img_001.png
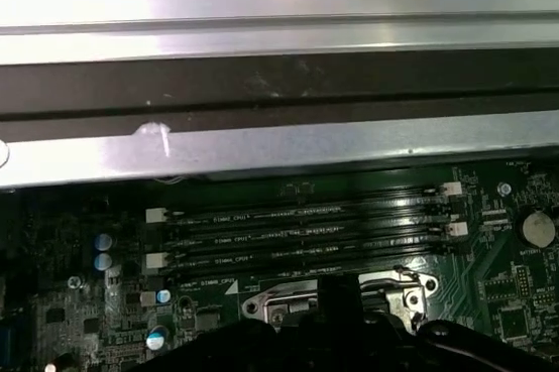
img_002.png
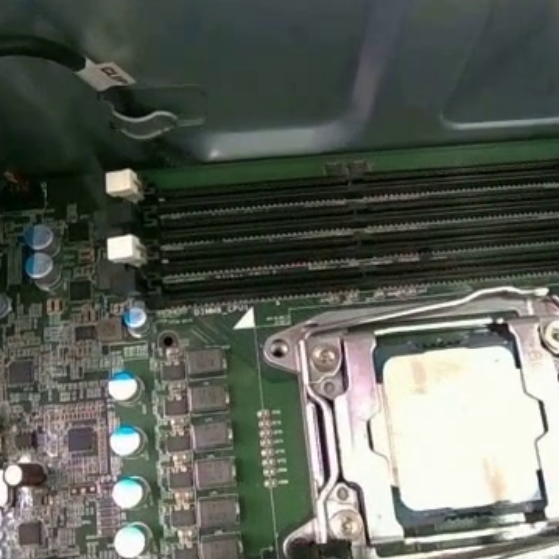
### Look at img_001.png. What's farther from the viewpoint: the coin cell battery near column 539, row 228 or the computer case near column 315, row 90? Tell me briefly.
The coin cell battery is further.

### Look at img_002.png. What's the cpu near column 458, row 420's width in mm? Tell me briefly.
Around 46 millimetres, I'd say.

